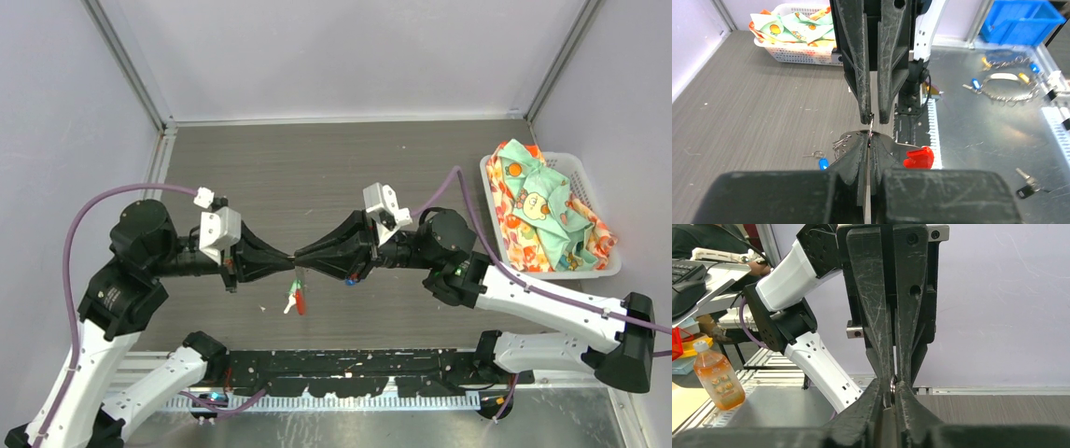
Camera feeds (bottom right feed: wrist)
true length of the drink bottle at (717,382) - 20.0 centimeters.
